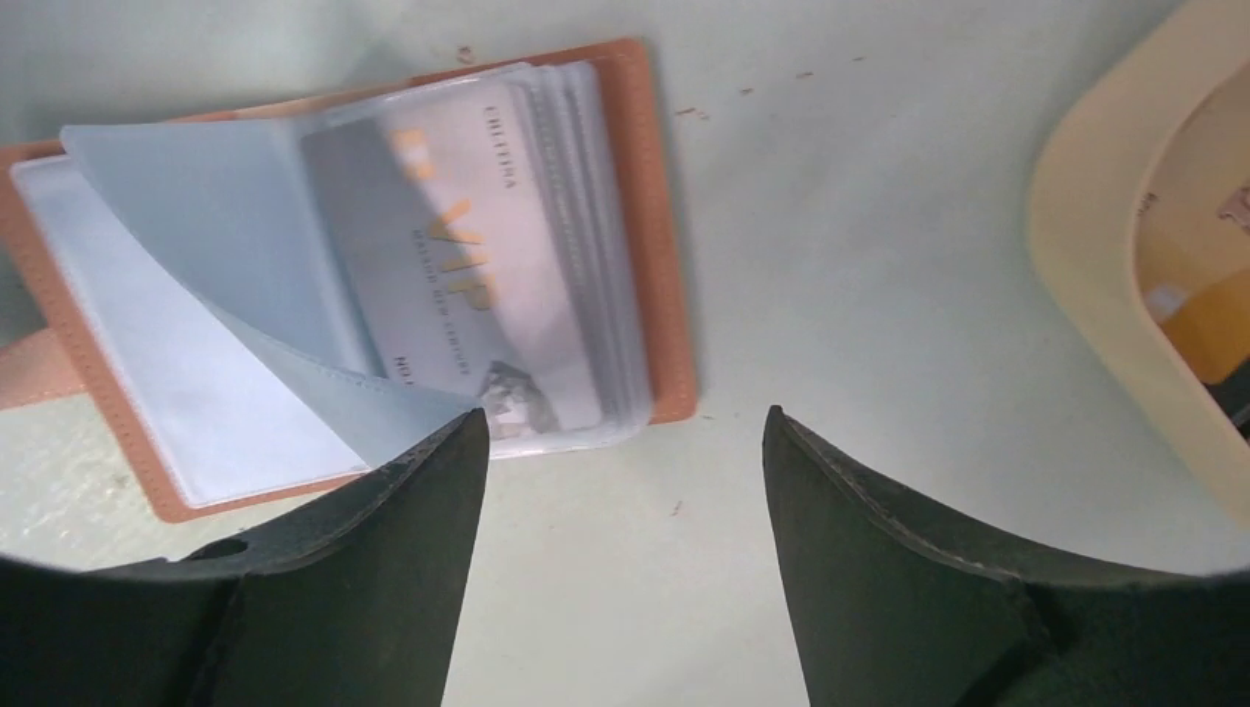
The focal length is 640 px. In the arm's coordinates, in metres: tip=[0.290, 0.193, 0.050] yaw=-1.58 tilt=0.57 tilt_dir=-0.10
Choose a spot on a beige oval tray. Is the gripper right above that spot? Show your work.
Beige oval tray: pixel (1143, 168)
Where the gripper would land: (617, 377)
Offset right in the image: about 0.111 m
Offset up in the image: about 0.059 m
Image right, in the arm's axes = (cos(yaw), sin(yaw)) = (cos(-1.58), sin(-1.58)) = (-0.009, -1.000)
Image up, in the arm's axes = (-sin(yaw), cos(yaw)) = (1.000, -0.009)
Move = offset right * image right + offset up * image up = 0.111 * (-0.009, -1.000) + 0.059 * (1.000, -0.009) = (0.058, -0.112) m
New position = tip + move = (0.290, 0.193) + (0.058, -0.112) = (0.348, 0.081) m
Length of the move = sqrt(0.058^2 + (-0.112)^2) = 0.126 m
Lined up (within 0.02 m)? 0.126 >= 0.02, so no
